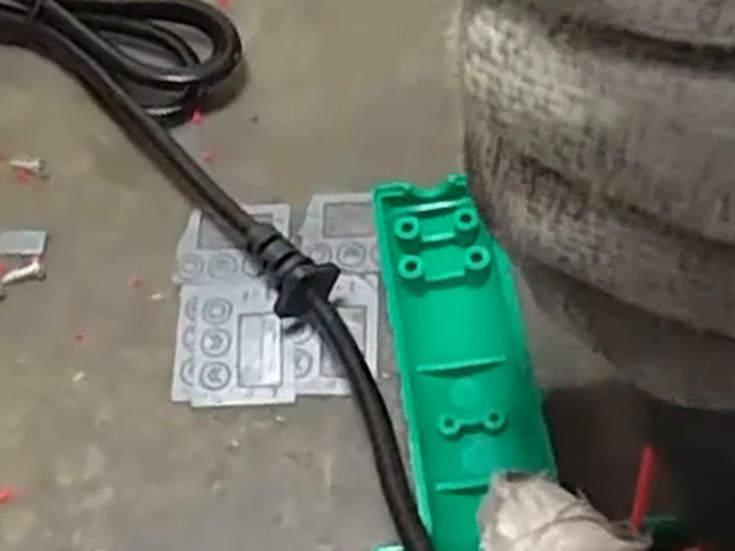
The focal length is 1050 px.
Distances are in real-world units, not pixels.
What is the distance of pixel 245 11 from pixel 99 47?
0.06 meters

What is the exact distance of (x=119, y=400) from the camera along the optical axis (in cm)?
29.4

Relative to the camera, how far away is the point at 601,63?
0.371 ft

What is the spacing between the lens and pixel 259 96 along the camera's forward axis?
352 mm

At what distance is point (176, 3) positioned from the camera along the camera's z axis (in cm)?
35.6

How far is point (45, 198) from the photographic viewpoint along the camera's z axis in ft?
1.09

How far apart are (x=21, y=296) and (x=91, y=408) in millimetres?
46

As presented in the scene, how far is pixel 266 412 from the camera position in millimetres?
290

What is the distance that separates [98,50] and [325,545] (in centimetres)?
17.9

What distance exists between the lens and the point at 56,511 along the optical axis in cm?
27.6

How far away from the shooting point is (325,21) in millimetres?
366

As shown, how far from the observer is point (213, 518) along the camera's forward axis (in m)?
0.27

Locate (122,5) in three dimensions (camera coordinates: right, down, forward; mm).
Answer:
(-85, -93, 358)

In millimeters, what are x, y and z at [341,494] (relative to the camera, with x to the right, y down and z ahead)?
(-7, 58, 276)

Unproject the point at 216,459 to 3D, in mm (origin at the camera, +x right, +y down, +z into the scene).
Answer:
(-41, 50, 284)

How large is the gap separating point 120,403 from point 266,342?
4.5 cm
